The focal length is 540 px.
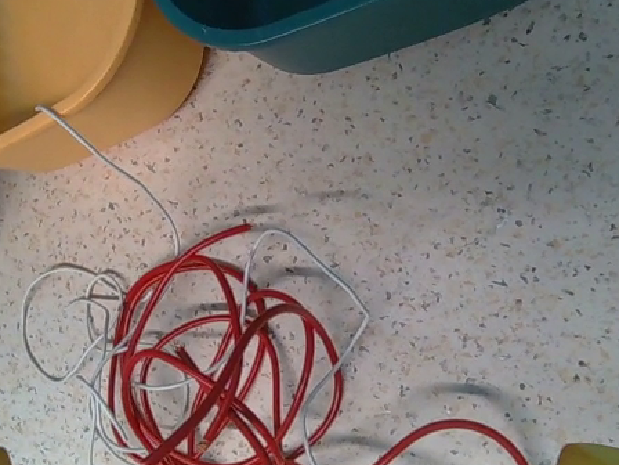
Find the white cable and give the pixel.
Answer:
(364, 317)

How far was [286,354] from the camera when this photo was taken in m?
0.233

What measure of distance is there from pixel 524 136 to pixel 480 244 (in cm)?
4.2

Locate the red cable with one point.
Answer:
[198,456]

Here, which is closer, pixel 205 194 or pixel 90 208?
pixel 205 194

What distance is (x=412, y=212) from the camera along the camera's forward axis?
0.217 meters

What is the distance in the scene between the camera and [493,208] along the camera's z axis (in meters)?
0.206

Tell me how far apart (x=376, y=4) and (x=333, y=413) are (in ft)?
0.494

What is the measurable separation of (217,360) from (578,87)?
0.180 m

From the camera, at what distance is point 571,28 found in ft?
0.663

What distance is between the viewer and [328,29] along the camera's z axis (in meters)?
0.176

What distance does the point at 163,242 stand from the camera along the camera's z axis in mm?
265

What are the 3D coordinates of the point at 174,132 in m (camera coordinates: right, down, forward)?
(-0.067, -0.049, 0.268)

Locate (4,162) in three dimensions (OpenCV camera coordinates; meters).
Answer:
(-0.143, -0.033, 0.247)

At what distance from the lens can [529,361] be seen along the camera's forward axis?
195 mm

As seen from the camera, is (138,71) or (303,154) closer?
(138,71)

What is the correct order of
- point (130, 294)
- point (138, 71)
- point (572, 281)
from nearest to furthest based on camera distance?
point (572, 281) < point (138, 71) < point (130, 294)

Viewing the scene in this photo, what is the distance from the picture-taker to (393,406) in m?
0.212

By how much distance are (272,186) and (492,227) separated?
0.094m
